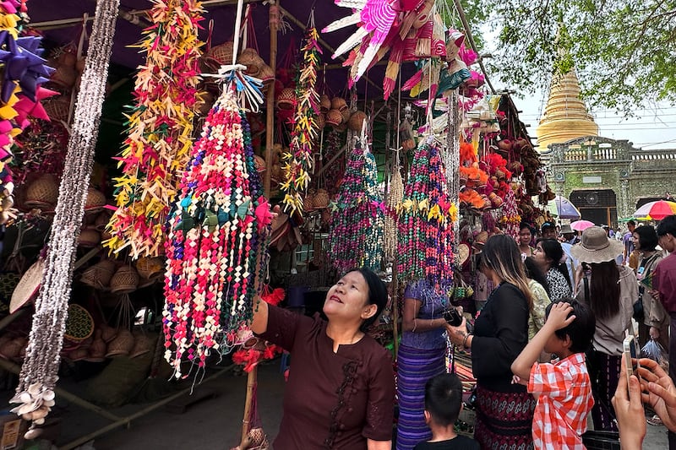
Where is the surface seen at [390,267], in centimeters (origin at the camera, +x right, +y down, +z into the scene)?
(51, 40, 374)

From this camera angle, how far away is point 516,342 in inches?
70.8

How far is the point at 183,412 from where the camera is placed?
325 centimetres

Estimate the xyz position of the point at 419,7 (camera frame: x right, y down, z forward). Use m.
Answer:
(0.38, -1.00, 1.80)

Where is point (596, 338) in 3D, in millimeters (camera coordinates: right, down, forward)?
(1975, 863, 2979)

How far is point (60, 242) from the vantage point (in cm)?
120

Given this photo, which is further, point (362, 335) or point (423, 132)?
point (423, 132)

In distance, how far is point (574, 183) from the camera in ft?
59.2

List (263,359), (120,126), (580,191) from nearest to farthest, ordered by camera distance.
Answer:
(263,359) → (120,126) → (580,191)

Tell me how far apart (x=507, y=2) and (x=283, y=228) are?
5562 millimetres

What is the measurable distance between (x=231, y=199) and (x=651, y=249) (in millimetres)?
4775

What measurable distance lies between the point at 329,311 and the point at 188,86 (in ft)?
3.90

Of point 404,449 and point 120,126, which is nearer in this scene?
point 404,449

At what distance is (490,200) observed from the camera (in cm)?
413

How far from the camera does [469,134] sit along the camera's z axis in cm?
405

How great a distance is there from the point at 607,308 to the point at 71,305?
3.76 metres

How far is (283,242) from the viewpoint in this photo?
91.3 inches

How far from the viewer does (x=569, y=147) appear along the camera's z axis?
18.4 metres

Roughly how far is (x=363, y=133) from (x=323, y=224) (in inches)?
31.2

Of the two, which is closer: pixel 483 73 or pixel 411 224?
pixel 411 224

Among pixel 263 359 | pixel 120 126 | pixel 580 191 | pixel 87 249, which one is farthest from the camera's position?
pixel 580 191

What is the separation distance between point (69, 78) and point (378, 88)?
2332mm

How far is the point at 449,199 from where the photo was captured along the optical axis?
2.79 metres
